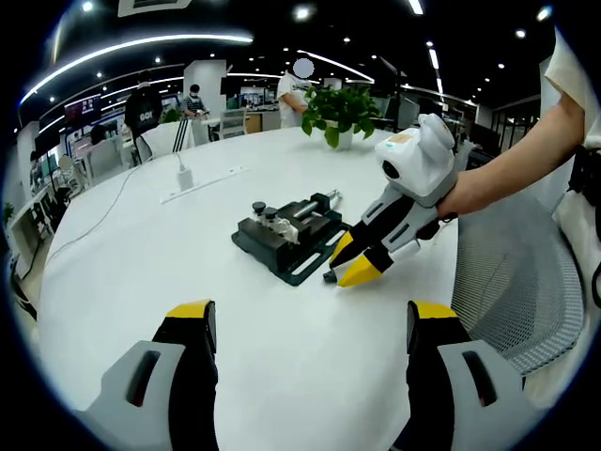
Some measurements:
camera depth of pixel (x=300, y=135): 1142 millimetres
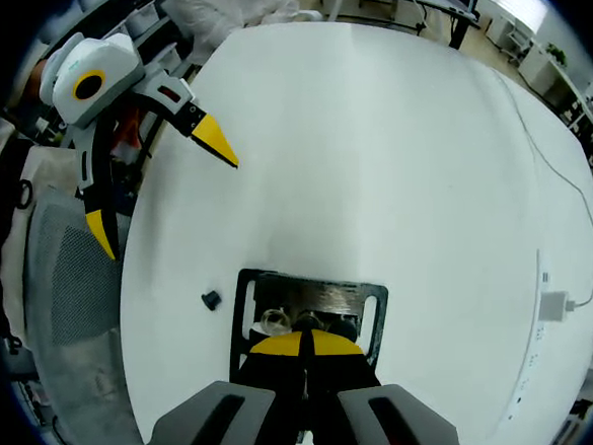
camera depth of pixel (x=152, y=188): 239 millimetres
